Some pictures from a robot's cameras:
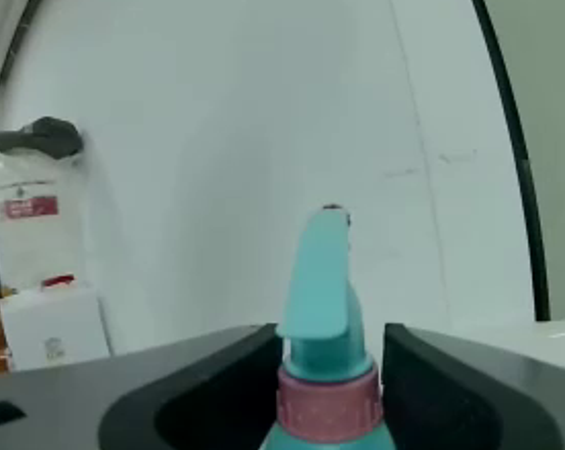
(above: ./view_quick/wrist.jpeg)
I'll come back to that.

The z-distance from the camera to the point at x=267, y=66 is four hundred thirty-three millimetres.
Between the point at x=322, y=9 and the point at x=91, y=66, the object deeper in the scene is the point at x=91, y=66.
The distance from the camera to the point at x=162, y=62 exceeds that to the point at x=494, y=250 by three hundred twenty-three millimetres.
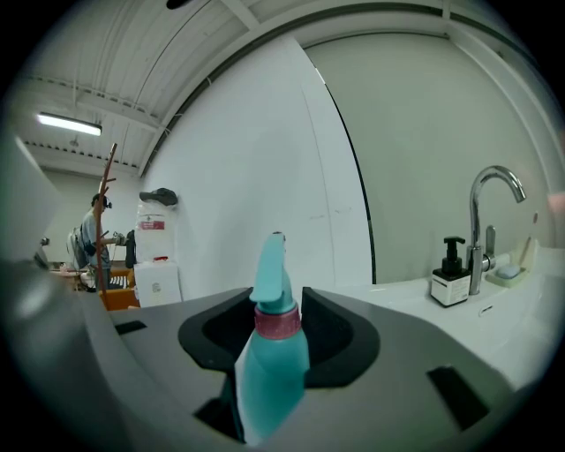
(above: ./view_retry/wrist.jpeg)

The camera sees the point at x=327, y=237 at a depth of three hundred forty-five millimetres.
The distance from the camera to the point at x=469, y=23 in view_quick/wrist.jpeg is two hundred fifty-six millimetres.
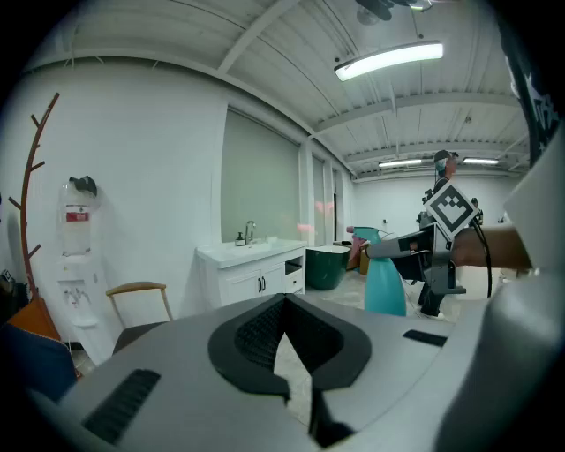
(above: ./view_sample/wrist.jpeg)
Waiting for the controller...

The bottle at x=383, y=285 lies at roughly one hundred eighty-six millimetres from the camera.
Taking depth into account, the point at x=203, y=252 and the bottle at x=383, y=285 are one thousand one hundred twenty-three millimetres apart.
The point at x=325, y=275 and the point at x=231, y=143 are two thousand one hundred fifty-two millimetres apart.
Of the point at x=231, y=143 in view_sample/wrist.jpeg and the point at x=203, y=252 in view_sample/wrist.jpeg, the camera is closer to the point at x=203, y=252 in view_sample/wrist.jpeg.
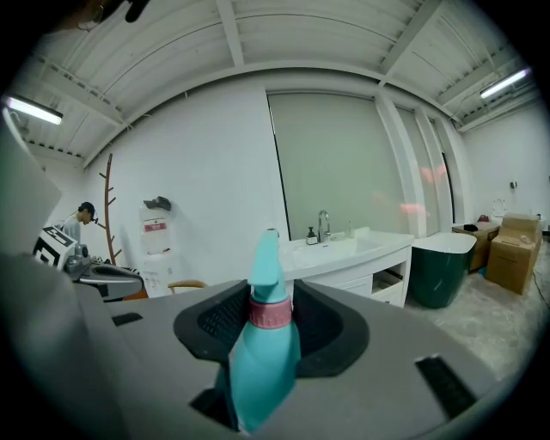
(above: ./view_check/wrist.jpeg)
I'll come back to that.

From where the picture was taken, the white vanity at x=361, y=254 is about five hundred eighty-three millimetres away.
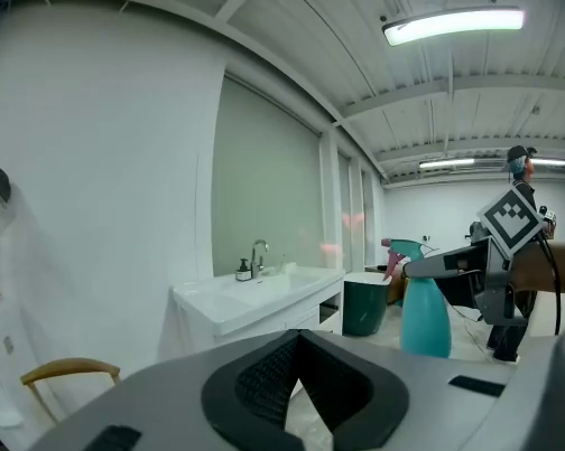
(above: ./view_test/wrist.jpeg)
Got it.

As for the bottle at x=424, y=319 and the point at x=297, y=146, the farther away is the point at x=297, y=146.
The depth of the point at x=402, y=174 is four thousand one hundred ninety-five millimetres.
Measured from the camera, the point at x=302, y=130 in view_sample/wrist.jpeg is two thousand two hundred seventy-four millimetres away.
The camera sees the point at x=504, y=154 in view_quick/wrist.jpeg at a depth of two hundred sixty-one millimetres.
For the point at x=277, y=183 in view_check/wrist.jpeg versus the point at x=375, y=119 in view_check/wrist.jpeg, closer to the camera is the point at x=277, y=183 in view_check/wrist.jpeg.
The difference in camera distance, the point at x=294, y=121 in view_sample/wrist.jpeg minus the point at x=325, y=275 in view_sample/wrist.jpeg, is three hundred nineteen millimetres.
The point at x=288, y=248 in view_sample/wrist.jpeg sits one thousand two hundred forty-eight millimetres from the camera.
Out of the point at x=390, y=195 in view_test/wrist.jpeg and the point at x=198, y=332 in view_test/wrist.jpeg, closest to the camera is the point at x=198, y=332 in view_test/wrist.jpeg.
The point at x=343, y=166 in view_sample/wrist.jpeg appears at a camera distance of three thousand eight hundred ninety-seven millimetres.
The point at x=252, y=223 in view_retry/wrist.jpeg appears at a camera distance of four hundred sixty-five millimetres.
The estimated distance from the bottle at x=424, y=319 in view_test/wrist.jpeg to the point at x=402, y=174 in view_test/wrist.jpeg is five thousand four hundred thirty-four millimetres.
